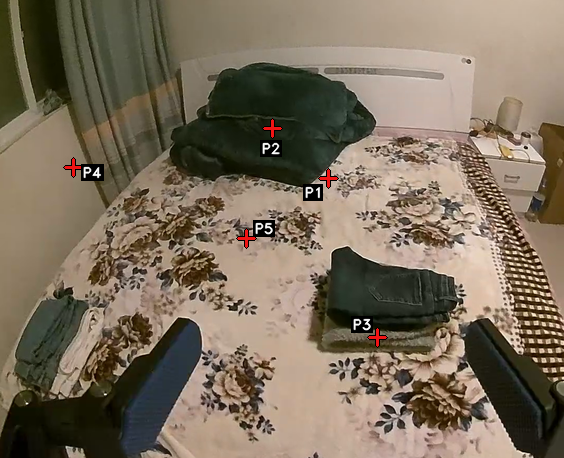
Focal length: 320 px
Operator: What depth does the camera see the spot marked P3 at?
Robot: 68 cm
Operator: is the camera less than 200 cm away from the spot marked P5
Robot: Yep
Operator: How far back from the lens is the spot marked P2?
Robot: 141 cm
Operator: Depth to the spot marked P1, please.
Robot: 138 cm
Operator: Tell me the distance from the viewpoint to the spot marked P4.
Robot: 136 cm
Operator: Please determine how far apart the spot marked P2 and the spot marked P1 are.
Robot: 35 cm
